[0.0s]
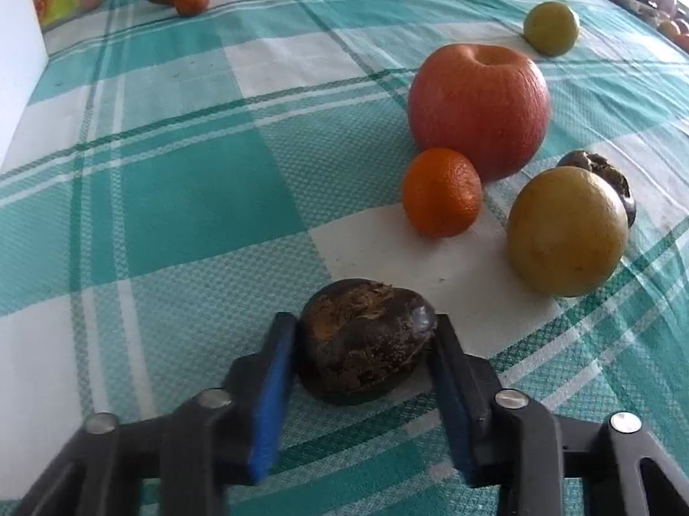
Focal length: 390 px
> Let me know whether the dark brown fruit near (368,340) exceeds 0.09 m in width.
Nope.
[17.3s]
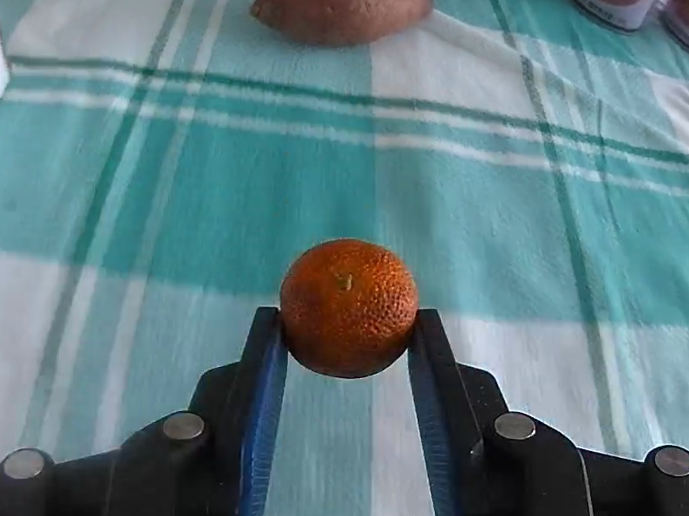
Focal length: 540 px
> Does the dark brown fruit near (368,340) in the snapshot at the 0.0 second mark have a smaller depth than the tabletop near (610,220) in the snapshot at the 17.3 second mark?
Yep.
